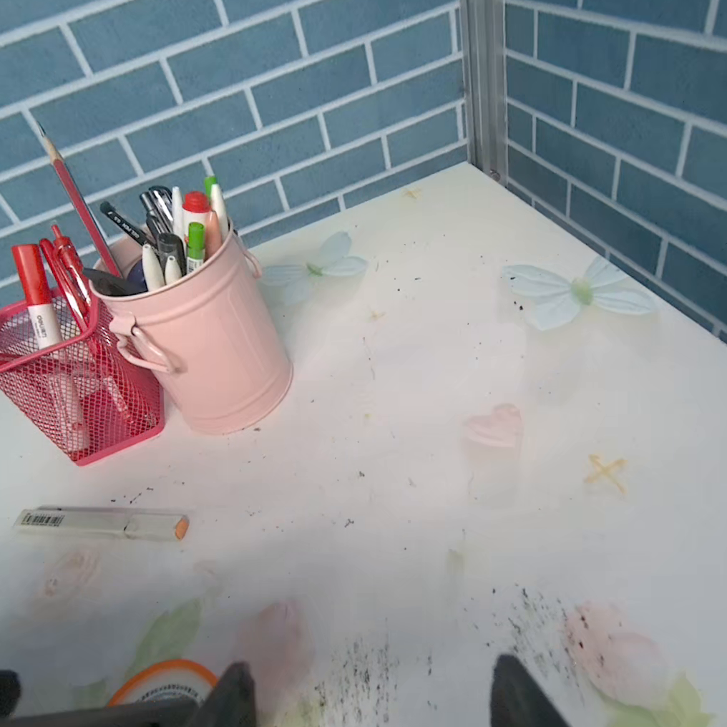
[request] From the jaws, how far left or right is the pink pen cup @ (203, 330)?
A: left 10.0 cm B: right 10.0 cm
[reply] A
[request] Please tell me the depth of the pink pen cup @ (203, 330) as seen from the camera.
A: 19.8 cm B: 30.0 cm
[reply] B
